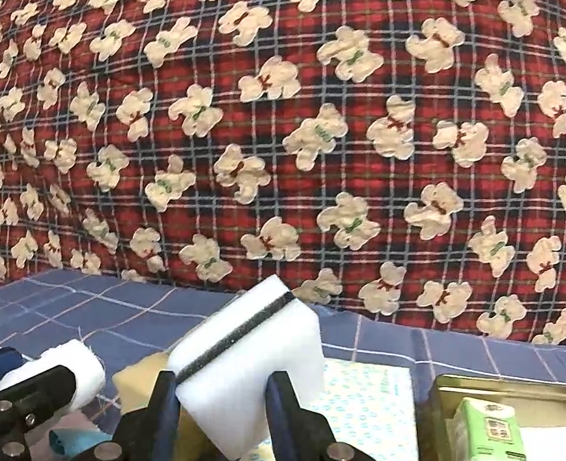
**Give me the direct distance from the spot at [192, 94] to the spot at [340, 185]. [cm]**
About 22 centimetres

**I want to know how far the spot at [372, 10] is from the spot at [383, 283]. [cm]**
About 35 centimetres

**How far is the spot at [192, 94] from me, looking through this camera? [cm]**
About 44 centimetres

**Tell me how far it is between the spot at [108, 98] and the spot at [2, 41]. [cm]**
About 35 centimetres

**Depth estimate for the spot at [340, 185], please. [cm]**
About 44 centimetres

**Looking from the camera, how much further away is the spot at [153, 134] than the spot at [372, 10]? [cm]**
About 8 centimetres

**What's the depth to the spot at [2, 41]? [cm]**
About 50 centimetres

